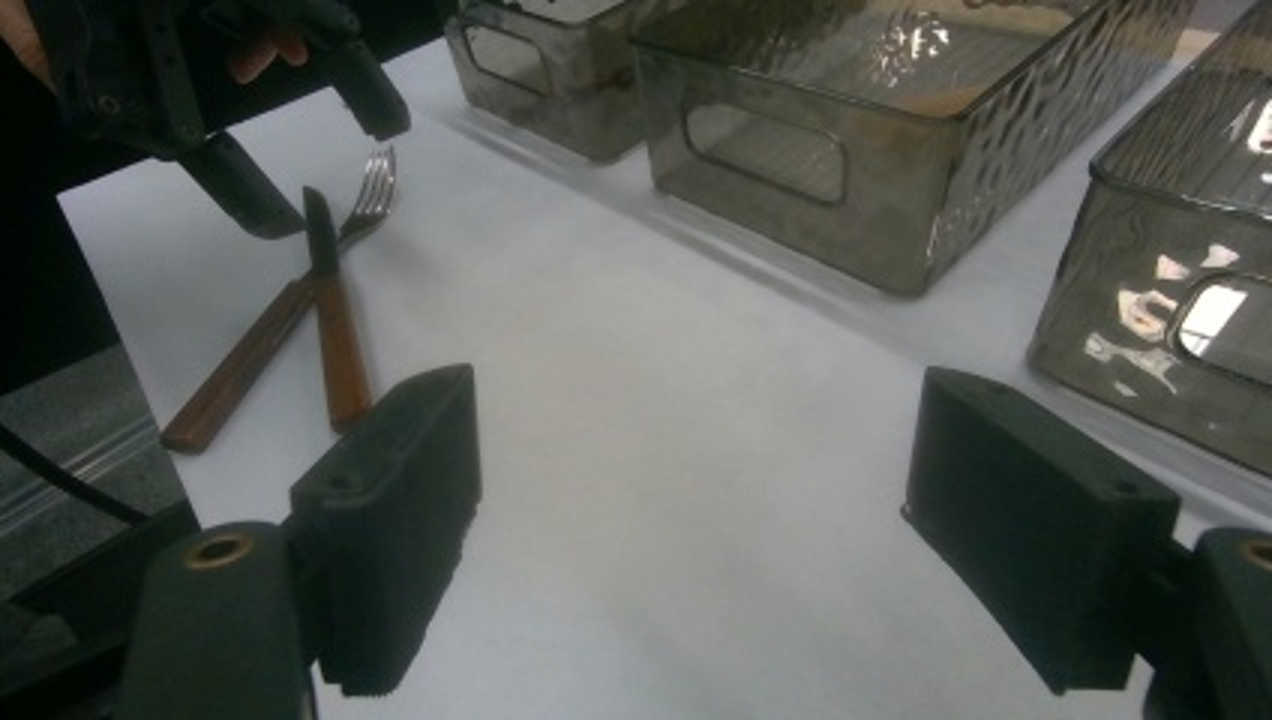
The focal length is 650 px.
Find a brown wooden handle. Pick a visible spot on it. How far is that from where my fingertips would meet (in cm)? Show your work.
Where the fingertips would meet: pixel (686, 398), depth ≈ 11.2 cm
Brown wooden handle: pixel (187, 436), depth ≈ 25.0 cm
Ahead = object depth - fingertip depth = 25.0 - 11.2 = 13.8 cm
Right of the fingertips ≈ -18.2 cm
Down from the fingertips ≈ 2.3 cm
Total distance = √(ahead² + right² + down²) = √(13.8² + (-18.2)² + 2.3²) = 23.0 cm
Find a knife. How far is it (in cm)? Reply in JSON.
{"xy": [352, 385], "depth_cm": 25.7}
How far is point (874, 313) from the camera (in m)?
0.25
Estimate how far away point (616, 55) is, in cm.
32.5
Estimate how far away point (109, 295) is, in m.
0.34
